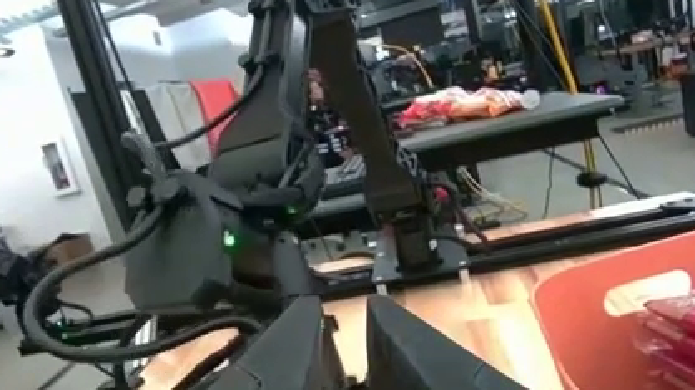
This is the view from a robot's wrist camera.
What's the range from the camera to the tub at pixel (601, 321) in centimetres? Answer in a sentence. It's roughly 35.8 cm from the lens.
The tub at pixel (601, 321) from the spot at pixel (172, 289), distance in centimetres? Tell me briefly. Roughly 27.0 cm.
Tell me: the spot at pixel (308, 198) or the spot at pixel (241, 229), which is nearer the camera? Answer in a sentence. It's the spot at pixel (241, 229).
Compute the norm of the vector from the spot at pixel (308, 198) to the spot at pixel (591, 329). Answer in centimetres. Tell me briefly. Best guess: 20.0 cm.
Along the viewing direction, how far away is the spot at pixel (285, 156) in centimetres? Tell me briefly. 35.2 cm.
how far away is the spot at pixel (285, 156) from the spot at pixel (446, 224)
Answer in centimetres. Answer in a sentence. I get 54.4 cm.
